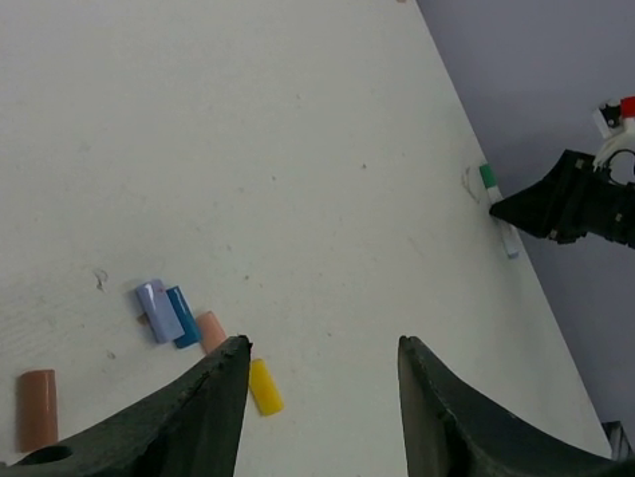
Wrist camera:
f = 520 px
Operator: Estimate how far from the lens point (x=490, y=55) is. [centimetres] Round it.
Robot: Its depth is about 67 centimetres.
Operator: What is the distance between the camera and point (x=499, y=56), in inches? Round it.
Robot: 26 inches.
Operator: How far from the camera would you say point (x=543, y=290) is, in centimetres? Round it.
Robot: I'd estimate 73 centimetres.
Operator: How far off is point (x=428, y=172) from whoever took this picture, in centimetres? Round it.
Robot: Somewhere near 53 centimetres.
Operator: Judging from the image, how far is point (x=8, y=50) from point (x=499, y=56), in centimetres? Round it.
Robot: Around 58 centimetres.
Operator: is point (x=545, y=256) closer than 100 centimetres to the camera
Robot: Yep.
